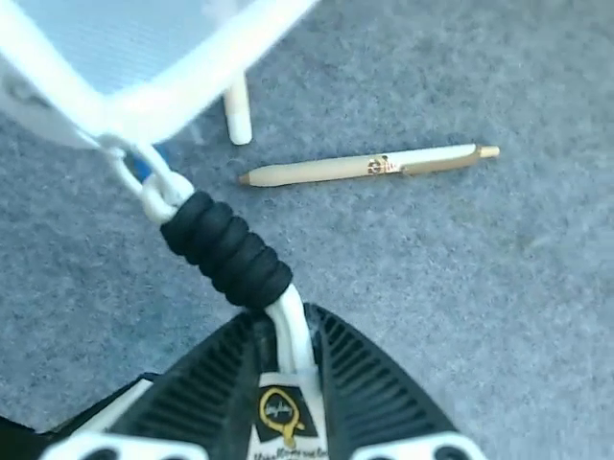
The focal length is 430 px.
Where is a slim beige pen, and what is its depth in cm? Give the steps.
Position in the image: (369, 164)
Opposite edges: (239, 180), (499, 153)
Size in pixels = sqrt((499 - 239)^2 + (180 - 153)^2) = 261 px
Actual size ≈ 14.8 cm
Distance from the camera = focal length * actual size / size in pixels = 430 * 14.8 / 261 = 24.4 cm
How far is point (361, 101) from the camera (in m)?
0.239
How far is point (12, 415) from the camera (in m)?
0.228
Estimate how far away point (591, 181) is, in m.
0.263
